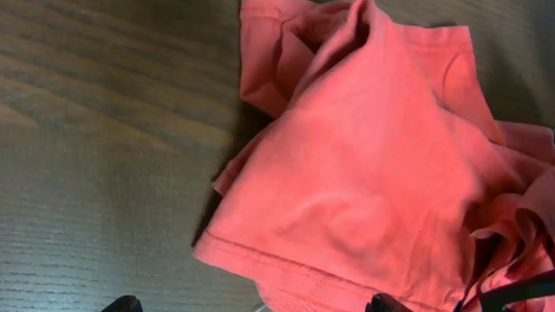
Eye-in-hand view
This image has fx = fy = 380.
nearer of point (249, 52) and point (491, 36)	point (249, 52)
point (484, 93) camera range (cm)	33.5
point (132, 226) depth (cm)	21.5
depth reading for point (287, 143) (cm)	21.8
point (130, 125) depth (cm)	21.9
point (154, 231) depth (from camera) (cm)	22.0
true distance point (484, 93) to point (287, 143) (cm)	21.0
